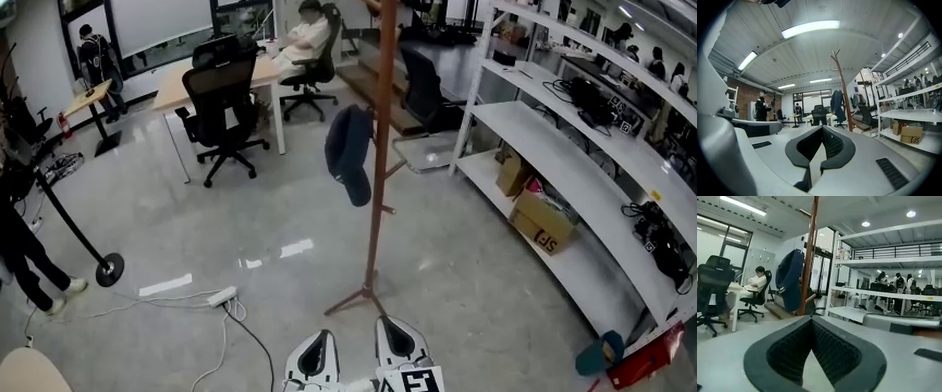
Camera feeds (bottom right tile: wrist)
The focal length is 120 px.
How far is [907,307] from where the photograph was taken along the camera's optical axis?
395.2 cm

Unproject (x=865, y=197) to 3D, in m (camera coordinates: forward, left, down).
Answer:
(1.820, -1.022, -1.902)

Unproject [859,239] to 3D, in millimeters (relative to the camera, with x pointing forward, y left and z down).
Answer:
(1751, -678, -872)

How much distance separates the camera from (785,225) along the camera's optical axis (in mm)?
3578

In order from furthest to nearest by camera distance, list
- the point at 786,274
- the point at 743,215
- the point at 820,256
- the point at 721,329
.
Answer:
the point at 820,256, the point at 743,215, the point at 721,329, the point at 786,274

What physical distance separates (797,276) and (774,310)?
2.949 metres

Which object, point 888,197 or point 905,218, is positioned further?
point 905,218

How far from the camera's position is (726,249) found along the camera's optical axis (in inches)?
122.95

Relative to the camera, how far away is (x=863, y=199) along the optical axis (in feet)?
6.177

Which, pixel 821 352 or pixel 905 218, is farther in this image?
pixel 905 218

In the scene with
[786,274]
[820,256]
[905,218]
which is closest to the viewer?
[786,274]

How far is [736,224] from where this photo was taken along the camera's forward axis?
9.660ft

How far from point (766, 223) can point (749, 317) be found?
10.646 ft

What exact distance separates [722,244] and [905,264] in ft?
16.282

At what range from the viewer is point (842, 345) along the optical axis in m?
0.081

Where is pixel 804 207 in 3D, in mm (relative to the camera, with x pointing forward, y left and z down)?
(2401, 349, -2170)

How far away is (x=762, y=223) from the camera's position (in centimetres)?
347.9

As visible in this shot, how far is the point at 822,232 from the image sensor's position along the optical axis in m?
5.140

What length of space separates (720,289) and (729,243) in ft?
9.861

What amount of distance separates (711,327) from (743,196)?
3.000 meters

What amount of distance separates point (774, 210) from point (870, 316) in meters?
3.632

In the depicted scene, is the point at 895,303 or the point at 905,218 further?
the point at 895,303

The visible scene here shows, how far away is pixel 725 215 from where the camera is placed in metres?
2.566
